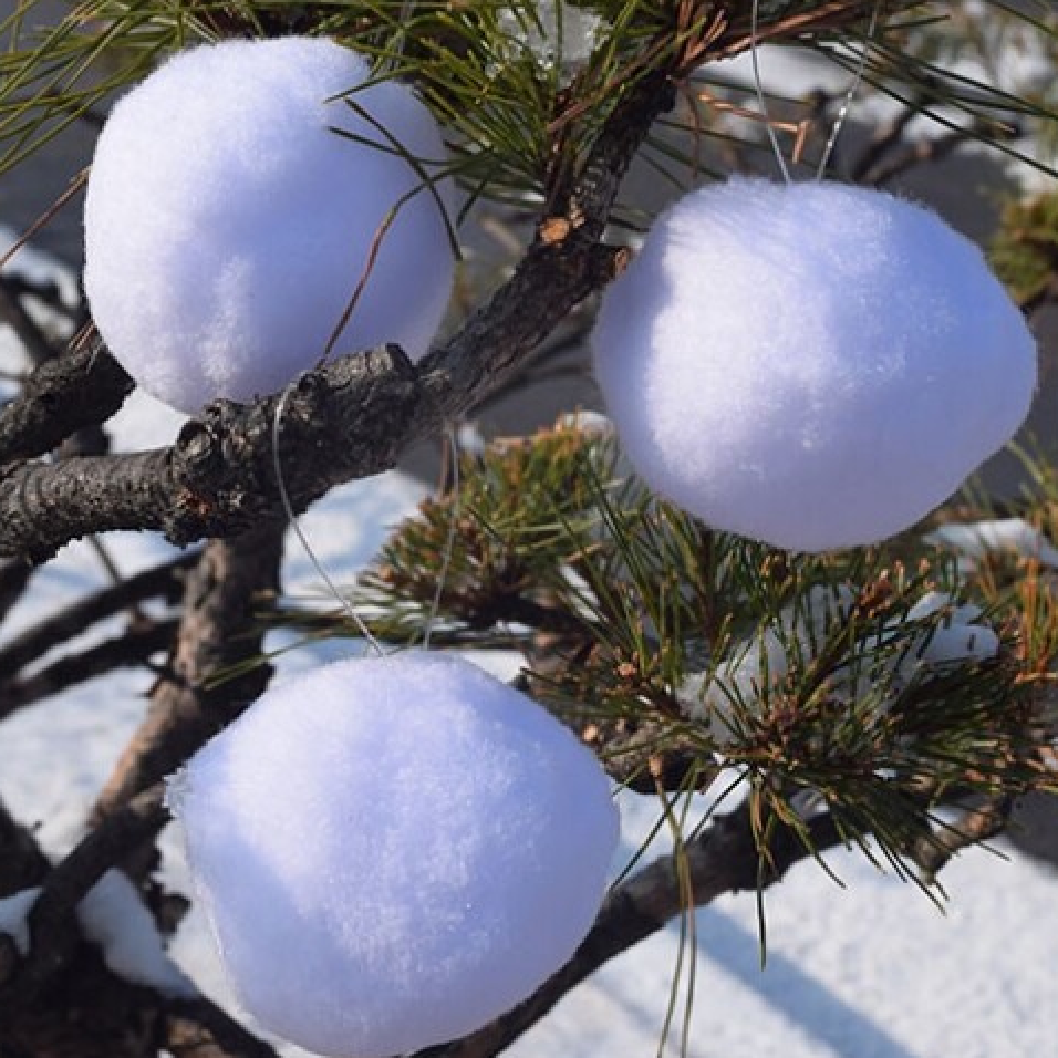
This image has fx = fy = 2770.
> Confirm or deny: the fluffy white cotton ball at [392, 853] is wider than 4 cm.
yes
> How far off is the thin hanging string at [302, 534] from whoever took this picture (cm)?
Around 48.7 cm.
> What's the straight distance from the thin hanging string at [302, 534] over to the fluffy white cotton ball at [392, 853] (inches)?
roughly 2.4 in
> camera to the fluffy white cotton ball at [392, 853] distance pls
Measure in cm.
It's about 46.4 cm away.
